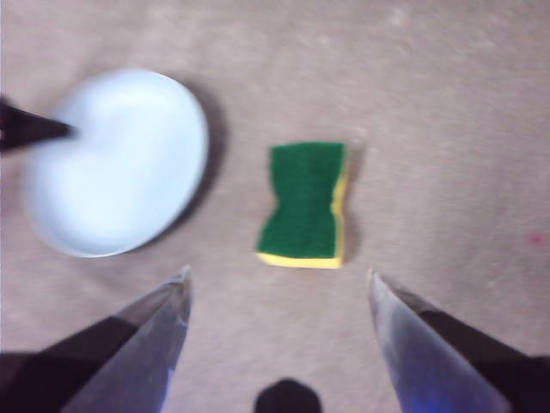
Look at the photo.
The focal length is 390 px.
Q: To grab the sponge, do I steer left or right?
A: Pretty sure it's right.
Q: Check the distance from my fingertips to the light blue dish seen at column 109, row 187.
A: About 0.336m from the light blue dish.
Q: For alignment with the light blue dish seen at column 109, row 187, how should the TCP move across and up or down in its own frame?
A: It's 0.182m left and 0.059m down in the gripper's frame.
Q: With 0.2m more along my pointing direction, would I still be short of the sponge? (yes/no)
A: no
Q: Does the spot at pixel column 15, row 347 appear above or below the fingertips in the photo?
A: The spot at pixel column 15, row 347 appears below the fingertips in the photo.
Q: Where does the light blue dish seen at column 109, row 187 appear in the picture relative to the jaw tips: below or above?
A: In the picture, the light blue dish seen at column 109, row 187 is above the jaw tips.
